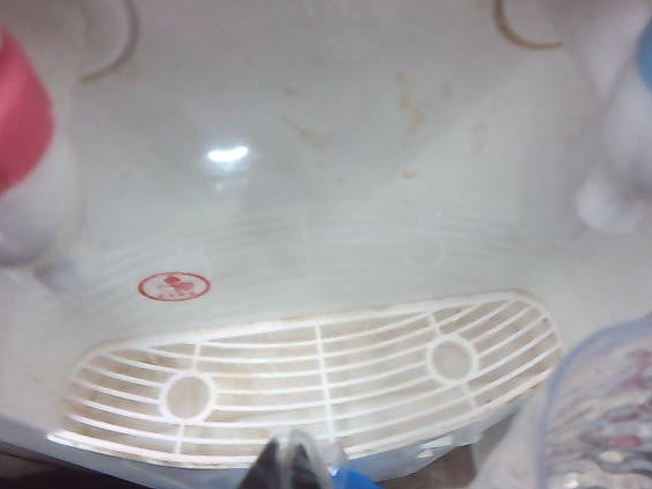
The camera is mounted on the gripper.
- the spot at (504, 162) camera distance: 15.8 cm
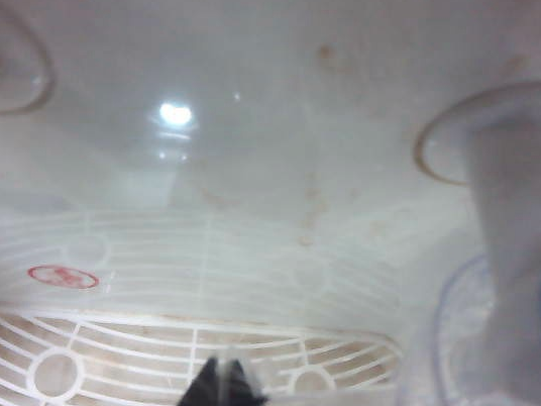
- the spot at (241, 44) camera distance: 7.4 cm
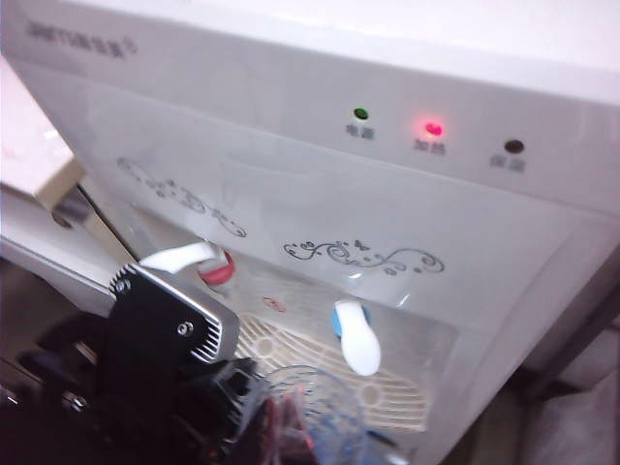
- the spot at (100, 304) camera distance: 67.6 cm
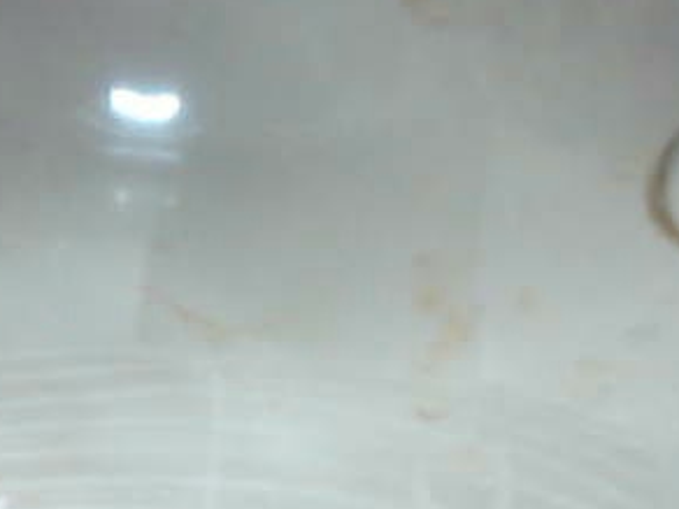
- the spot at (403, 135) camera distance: 9.0 cm
